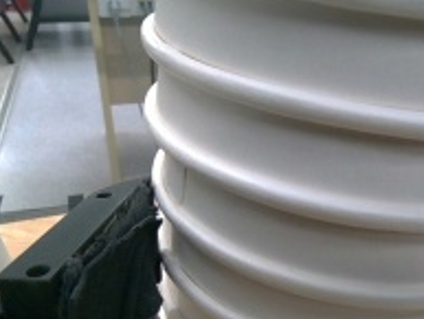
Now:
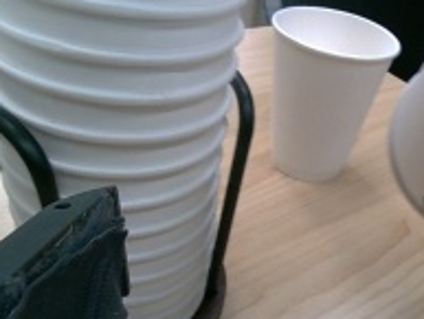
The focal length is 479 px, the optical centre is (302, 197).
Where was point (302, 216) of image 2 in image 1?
out of view
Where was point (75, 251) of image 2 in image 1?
on the gripper
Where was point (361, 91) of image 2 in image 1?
out of view
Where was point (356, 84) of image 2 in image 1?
out of view
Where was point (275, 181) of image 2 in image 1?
out of view
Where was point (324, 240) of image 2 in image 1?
out of view
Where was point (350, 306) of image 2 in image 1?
out of view
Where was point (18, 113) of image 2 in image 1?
out of view
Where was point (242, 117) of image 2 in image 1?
out of view
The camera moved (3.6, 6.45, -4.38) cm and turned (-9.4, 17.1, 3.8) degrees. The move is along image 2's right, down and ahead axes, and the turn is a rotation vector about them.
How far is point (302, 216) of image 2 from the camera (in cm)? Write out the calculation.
In image 1: out of view, so can't triangulate
Depth by eye: about 33.6 cm
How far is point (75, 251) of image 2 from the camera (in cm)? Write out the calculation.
In image 1: it moves with the camera, so can't triangulate
Depth by eye: about 7.7 cm
